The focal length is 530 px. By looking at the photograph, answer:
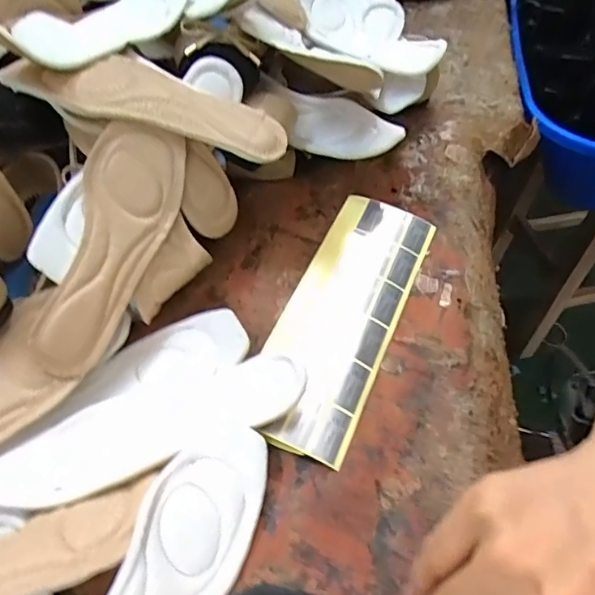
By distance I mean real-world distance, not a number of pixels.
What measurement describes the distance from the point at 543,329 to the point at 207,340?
938 mm

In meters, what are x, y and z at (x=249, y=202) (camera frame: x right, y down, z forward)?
(-0.049, -0.096, 0.535)

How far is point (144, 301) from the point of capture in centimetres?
41.7

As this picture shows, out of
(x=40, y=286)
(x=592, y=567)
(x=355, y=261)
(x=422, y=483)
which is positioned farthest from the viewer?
(x=355, y=261)

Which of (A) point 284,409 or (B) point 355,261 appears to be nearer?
(A) point 284,409

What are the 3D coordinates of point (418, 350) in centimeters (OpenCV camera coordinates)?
(9.9, 4.3, 43.0)

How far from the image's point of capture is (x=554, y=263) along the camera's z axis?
1083 mm

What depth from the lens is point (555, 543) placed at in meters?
0.16

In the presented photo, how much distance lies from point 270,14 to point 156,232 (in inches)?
10.38

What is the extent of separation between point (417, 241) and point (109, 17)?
1.165ft

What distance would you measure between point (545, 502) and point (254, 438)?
228 mm

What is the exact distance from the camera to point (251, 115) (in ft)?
1.37

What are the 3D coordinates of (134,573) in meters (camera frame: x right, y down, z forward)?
(-0.095, 0.161, 0.308)

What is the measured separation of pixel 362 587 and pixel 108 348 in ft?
0.83

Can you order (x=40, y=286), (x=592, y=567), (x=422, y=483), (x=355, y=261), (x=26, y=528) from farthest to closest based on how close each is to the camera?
(x=355, y=261)
(x=40, y=286)
(x=422, y=483)
(x=26, y=528)
(x=592, y=567)

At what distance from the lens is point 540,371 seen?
119.7 cm

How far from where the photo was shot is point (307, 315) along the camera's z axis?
42.8cm

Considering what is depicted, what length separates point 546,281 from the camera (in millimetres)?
1104

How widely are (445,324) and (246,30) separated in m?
0.32

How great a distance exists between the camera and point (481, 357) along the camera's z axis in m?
0.43

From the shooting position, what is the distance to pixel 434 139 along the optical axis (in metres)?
0.58

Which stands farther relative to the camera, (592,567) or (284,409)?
(284,409)

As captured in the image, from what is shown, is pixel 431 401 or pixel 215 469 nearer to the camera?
pixel 215 469
